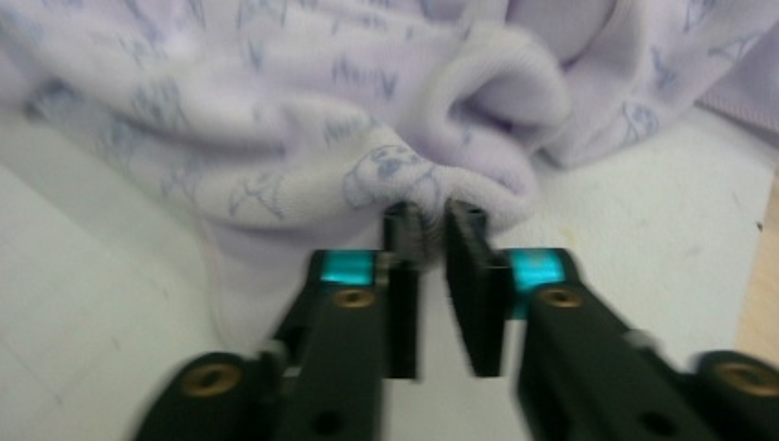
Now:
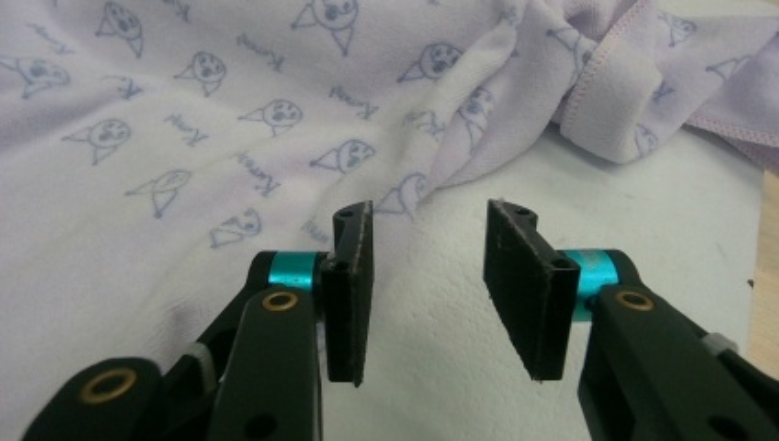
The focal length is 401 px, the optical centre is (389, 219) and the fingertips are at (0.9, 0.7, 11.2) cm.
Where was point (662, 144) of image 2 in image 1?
[667, 125]
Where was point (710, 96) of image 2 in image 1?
[719, 78]
